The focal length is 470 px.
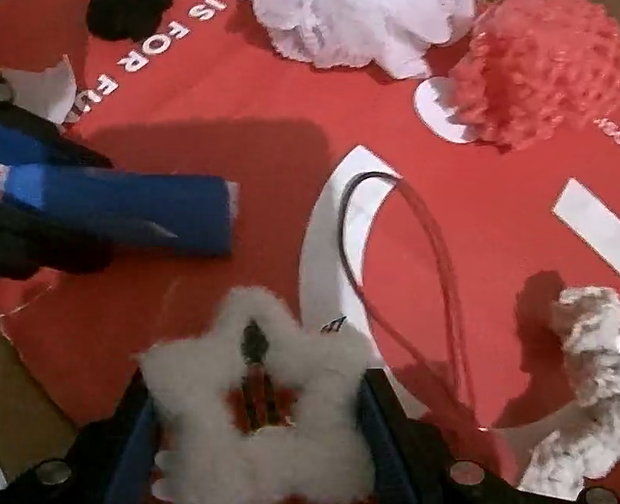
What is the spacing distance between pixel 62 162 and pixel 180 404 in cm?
8.4

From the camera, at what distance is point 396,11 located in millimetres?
145

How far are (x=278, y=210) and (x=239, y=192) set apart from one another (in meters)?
0.015

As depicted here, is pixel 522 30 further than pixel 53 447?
Yes

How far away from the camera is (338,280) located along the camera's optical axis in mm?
152

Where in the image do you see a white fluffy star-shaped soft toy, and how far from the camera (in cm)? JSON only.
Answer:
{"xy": [260, 408], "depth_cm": 11.3}

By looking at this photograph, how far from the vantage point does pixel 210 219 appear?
0.141 metres

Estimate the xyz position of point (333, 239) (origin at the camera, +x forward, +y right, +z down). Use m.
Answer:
(0.156, 0.008, -0.004)

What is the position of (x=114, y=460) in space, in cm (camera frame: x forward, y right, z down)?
(7.6, -3.5, 3.9)

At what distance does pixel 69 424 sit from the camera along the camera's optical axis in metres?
0.121

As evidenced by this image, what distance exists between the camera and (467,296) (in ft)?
0.499

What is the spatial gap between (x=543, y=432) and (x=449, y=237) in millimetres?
74

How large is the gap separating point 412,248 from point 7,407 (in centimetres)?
13.5

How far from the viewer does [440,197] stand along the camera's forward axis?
0.541ft

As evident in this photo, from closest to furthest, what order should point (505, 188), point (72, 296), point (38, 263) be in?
1. point (38, 263)
2. point (72, 296)
3. point (505, 188)

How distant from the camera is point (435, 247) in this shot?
15.8 centimetres

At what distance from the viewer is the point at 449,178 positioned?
0.168 m

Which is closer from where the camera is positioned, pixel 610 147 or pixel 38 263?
pixel 38 263
